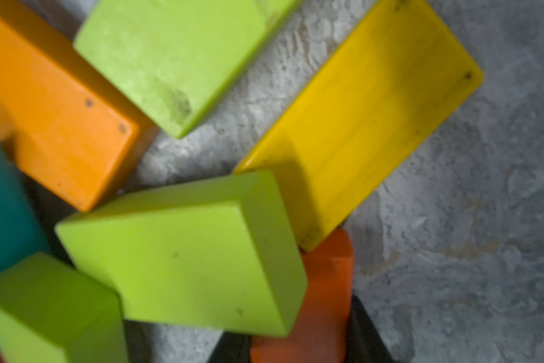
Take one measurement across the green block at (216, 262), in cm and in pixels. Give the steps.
Actual size ≈ 5.3 cm
Edge pixels: (105, 283), (298, 248)
Size in the image = sqrt((298 - 105)^2 + (283 - 248)^2) = 196 px
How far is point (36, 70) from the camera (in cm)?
6.1
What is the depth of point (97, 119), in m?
0.065
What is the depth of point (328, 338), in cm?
8.1
